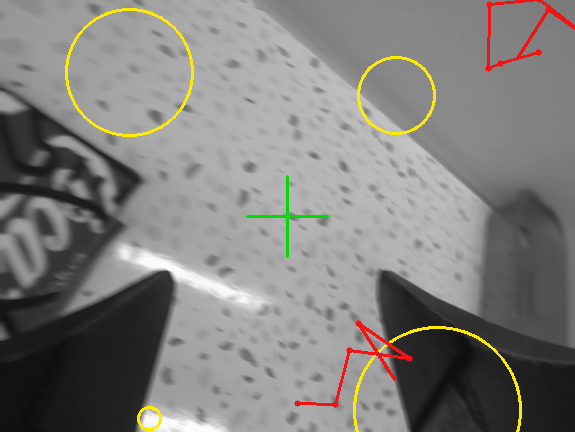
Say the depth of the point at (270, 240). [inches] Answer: 18.6 inches
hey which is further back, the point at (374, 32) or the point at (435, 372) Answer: the point at (374, 32)
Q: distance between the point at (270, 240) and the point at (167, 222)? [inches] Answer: 5.4 inches
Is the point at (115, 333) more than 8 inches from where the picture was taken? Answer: no
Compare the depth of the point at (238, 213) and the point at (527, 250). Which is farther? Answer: the point at (527, 250)
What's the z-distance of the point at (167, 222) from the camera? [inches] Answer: 15.7 inches
